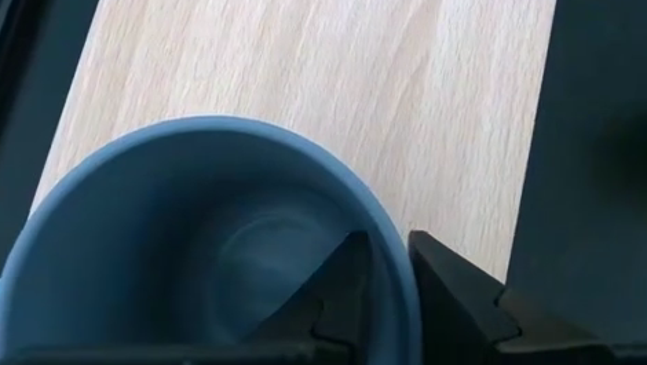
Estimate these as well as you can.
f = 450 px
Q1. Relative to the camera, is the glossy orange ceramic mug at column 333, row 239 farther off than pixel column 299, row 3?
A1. This photo doesn't show any glossy orange ceramic mug.

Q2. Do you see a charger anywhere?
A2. No.

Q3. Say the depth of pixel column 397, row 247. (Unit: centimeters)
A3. 8.5 cm.

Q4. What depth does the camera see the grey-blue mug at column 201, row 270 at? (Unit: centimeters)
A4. 15.0 cm.

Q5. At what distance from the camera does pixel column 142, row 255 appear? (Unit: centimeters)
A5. 12.7 cm.

